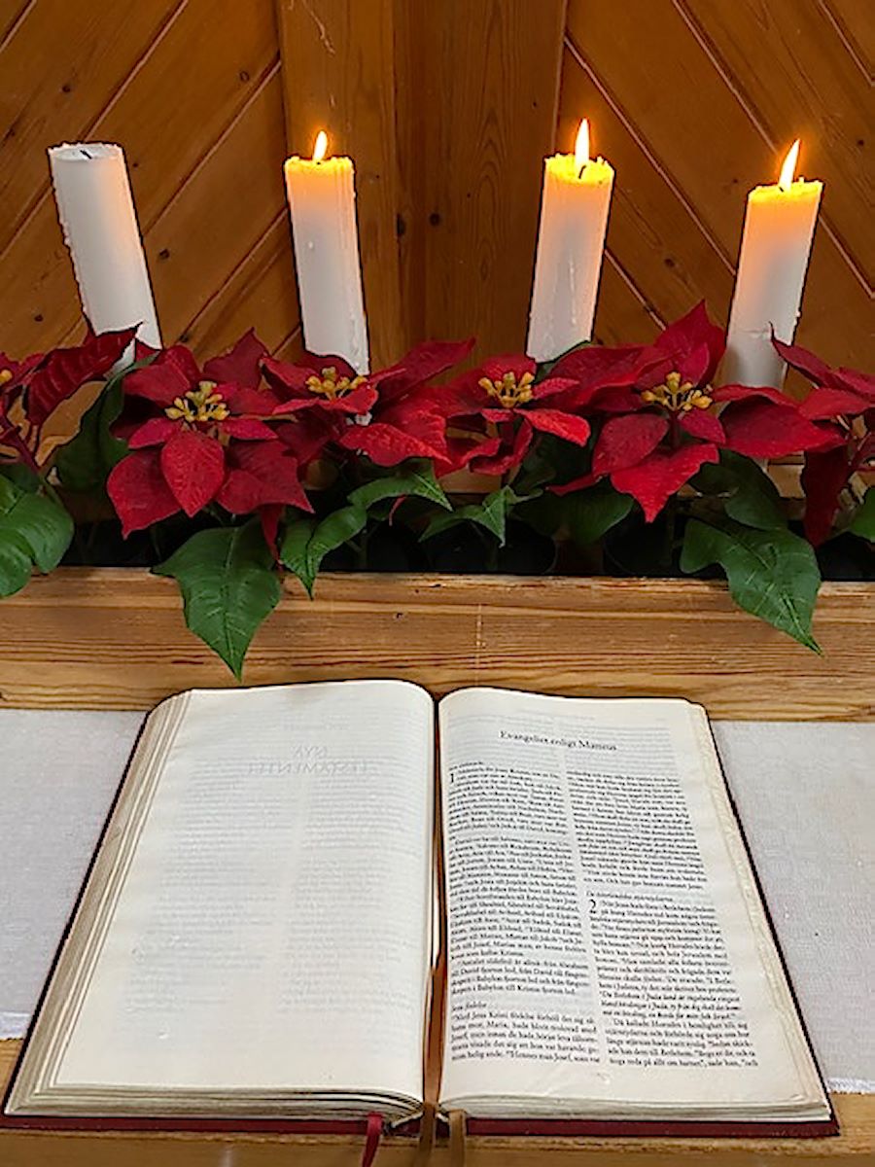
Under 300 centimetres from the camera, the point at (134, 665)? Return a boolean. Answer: true
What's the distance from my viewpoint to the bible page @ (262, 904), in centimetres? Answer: 104.2 centimetres
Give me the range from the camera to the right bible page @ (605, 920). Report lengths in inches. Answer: 41.0 inches
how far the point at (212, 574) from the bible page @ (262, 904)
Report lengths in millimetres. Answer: 237 millimetres
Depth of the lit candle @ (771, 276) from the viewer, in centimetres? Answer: 117.3 centimetres
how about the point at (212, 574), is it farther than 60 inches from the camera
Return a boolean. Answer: false
